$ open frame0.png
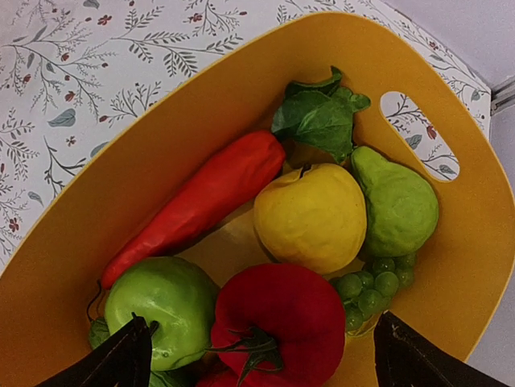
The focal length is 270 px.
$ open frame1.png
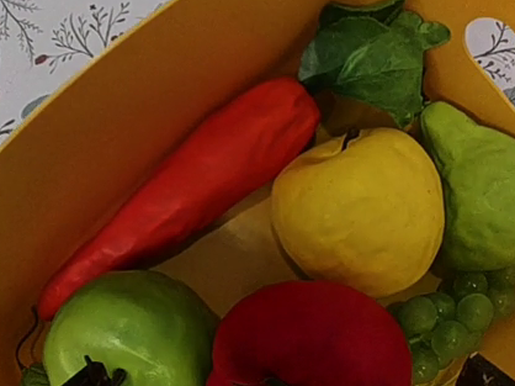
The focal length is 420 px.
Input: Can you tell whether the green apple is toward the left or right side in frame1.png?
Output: Left
